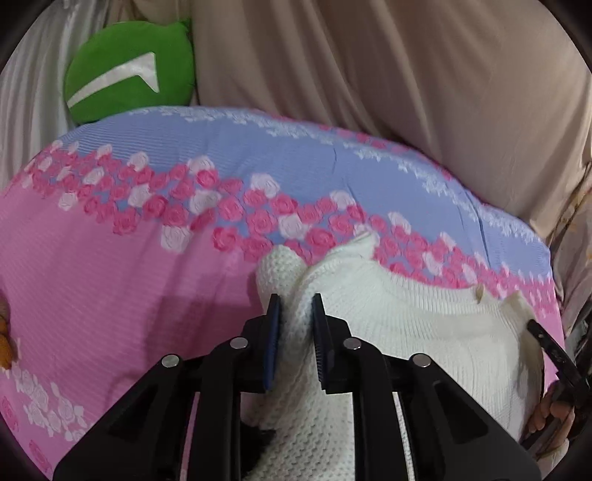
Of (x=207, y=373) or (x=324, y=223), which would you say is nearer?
(x=207, y=373)

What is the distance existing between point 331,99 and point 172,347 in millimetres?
506

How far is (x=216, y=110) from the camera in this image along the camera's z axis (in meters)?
0.346

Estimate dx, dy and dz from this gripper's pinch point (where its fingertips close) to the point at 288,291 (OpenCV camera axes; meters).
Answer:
(-0.004, -0.003, 0.013)

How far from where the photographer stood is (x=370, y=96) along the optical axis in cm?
38.8

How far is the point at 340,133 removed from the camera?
1.395 feet

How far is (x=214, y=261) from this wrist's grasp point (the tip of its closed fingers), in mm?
97

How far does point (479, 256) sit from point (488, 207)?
0.269 metres

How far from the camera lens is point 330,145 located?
34.8 centimetres

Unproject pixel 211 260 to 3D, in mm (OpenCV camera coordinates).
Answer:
(-75, 17, 193)

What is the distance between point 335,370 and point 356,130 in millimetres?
524

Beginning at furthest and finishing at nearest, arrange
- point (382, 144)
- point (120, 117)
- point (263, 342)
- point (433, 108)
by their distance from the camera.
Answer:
point (382, 144)
point (433, 108)
point (120, 117)
point (263, 342)

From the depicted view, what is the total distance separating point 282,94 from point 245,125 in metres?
0.183

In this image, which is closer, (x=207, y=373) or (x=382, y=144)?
(x=207, y=373)

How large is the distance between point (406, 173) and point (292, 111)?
288 mm

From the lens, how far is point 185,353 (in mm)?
139

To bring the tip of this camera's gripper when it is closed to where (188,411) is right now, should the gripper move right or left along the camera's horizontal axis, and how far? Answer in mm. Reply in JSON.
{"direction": "left", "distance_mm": 37}

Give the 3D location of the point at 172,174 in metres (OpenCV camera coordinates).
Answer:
(-0.151, -0.082, 0.244)

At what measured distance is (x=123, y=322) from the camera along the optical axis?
0.137m

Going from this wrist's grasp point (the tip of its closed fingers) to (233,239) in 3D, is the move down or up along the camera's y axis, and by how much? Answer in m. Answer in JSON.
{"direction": "up", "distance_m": 0.037}

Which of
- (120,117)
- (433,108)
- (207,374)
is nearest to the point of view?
(207,374)

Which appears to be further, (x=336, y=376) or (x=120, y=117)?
(x=120, y=117)

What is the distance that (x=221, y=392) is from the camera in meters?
0.054

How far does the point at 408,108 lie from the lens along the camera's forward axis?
365 millimetres

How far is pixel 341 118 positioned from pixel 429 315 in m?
0.442

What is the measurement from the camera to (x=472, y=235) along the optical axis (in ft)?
1.132

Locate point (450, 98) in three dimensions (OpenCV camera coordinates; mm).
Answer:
(306, -279, 303)
